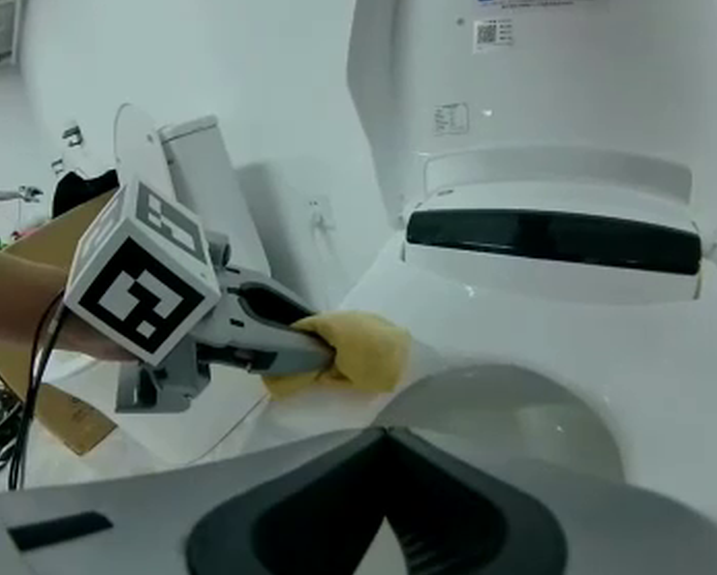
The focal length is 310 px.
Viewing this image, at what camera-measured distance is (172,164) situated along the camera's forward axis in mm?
563

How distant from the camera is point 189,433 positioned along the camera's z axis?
2.197ft

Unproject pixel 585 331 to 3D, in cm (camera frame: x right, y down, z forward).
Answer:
(19.1, 3.9, 22.5)

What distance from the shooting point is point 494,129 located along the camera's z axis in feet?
1.020

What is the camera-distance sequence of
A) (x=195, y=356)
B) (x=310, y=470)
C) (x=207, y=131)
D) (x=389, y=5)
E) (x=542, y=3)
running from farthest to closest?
(x=207, y=131) → (x=389, y=5) → (x=542, y=3) → (x=195, y=356) → (x=310, y=470)

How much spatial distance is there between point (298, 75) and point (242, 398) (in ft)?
2.442

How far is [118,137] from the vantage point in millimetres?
639

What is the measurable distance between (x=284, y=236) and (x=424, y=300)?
616 mm

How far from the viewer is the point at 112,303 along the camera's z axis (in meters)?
0.144

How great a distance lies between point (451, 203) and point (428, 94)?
0.142m

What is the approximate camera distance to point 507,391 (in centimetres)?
34.1

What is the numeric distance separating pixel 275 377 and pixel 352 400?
0.067 meters

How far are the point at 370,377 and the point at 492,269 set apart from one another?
0.156 metres

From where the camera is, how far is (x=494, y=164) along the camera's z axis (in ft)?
1.092

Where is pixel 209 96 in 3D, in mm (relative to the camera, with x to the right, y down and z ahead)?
(-399, -496, 709)

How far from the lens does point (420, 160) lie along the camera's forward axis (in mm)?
375

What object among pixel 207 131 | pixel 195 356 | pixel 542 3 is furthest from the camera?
pixel 207 131

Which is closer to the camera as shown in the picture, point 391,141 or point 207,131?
point 391,141

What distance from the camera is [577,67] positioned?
0.234 meters

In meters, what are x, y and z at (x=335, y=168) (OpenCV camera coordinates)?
(-0.050, -0.248, 0.629)

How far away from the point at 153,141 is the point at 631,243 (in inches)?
30.20

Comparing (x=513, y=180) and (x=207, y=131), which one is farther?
(x=207, y=131)

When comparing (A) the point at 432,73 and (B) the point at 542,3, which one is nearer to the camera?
(B) the point at 542,3
